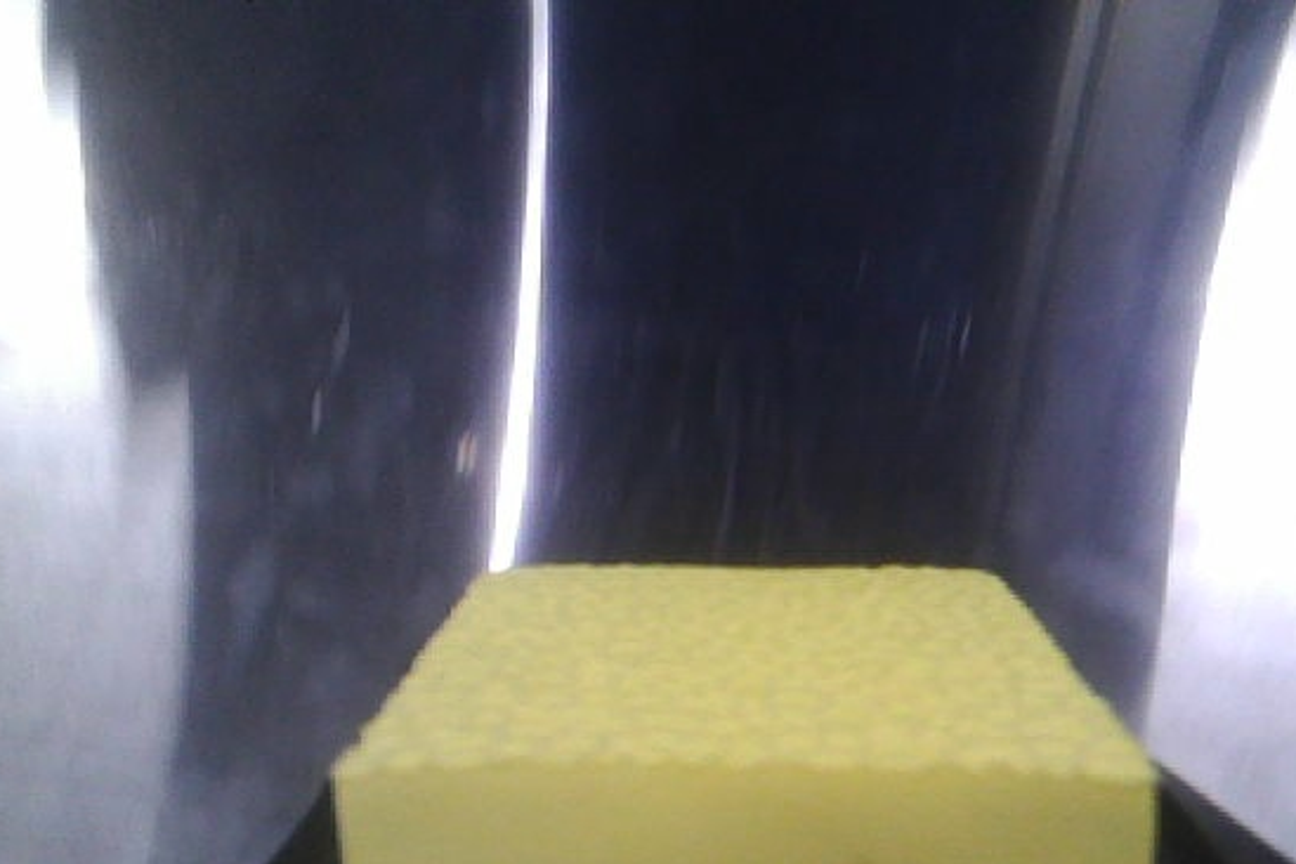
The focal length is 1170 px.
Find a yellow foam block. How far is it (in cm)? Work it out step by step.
Location: (716, 851)
Endpoints: (345, 849), (1150, 849)
Span in the image = 1150 - 345 = 805 px
Actual span ≈ 5.1 cm
Distance = focal length · actual span / span in the image = 1170 · 5.1 / 805 = 7.4 cm
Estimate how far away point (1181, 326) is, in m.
0.27
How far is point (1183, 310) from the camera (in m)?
0.27
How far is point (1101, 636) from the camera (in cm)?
23.8
